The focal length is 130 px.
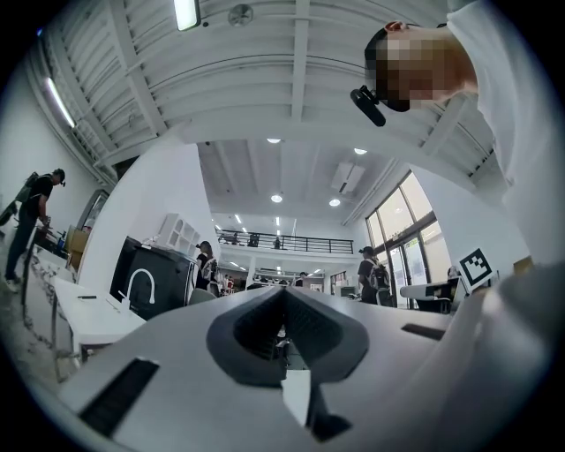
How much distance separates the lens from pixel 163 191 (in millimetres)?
1787

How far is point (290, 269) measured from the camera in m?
6.622

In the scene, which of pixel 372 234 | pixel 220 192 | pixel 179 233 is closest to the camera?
pixel 179 233

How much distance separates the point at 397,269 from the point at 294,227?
5.042 metres

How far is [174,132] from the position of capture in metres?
1.135

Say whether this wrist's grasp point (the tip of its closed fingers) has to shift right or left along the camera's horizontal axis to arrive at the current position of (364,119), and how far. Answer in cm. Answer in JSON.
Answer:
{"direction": "right", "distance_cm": 91.4}

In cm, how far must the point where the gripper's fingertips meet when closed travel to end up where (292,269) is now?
695.6

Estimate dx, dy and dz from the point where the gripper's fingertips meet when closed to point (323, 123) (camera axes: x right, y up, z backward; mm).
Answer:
(430, 1078, -1041)

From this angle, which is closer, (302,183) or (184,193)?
(184,193)

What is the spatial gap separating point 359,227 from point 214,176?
25.303 feet

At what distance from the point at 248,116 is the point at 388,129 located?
160.2cm

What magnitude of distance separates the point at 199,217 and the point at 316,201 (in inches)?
212.28

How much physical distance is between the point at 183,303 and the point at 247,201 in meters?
6.185

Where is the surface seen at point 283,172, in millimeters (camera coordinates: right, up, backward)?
(119, 2156, -5554)

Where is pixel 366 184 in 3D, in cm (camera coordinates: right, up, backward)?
(386.9, 168.5, -528.1)

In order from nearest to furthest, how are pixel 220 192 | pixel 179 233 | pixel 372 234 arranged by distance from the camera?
1. pixel 179 233
2. pixel 372 234
3. pixel 220 192

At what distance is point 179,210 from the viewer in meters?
2.262

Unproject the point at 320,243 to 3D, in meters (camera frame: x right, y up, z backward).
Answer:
(2.007, -1.062, -6.494)

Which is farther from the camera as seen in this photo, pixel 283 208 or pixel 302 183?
pixel 283 208

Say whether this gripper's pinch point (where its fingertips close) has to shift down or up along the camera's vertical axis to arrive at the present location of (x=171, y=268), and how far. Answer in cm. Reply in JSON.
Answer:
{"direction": "down", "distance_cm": 35.3}

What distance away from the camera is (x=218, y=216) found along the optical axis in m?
7.124

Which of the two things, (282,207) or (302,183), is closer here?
(302,183)

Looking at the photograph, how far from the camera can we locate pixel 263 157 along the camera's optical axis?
508.4 centimetres

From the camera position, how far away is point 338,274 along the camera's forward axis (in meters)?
6.665

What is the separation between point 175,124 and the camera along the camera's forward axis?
48.40 inches

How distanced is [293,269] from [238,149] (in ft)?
20.064

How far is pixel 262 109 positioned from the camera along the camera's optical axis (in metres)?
1.116
